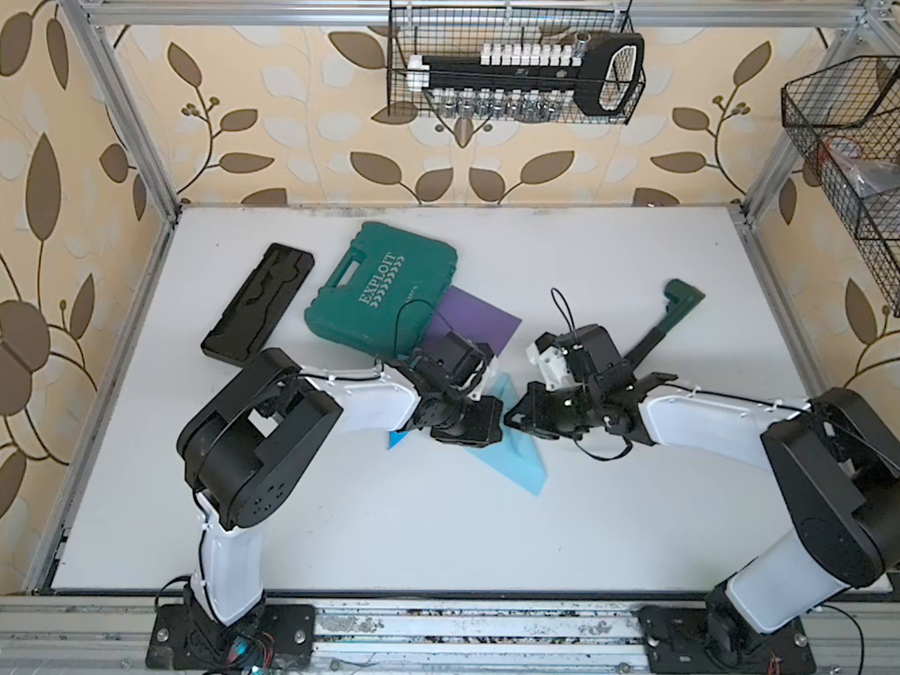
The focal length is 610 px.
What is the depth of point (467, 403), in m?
0.827
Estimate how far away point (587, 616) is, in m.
0.773
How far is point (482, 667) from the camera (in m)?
0.735
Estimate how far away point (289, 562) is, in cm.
87.5
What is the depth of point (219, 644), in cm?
63.2
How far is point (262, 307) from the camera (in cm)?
105.7
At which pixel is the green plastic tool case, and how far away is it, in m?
(384, 295), 1.030 m
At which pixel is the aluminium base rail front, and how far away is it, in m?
(357, 643), 0.756 m
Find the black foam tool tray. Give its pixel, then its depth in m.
(247, 325), 1.037 m
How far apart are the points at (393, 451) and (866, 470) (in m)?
0.591
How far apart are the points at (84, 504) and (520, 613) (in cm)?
62.1
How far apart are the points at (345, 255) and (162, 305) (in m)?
0.343
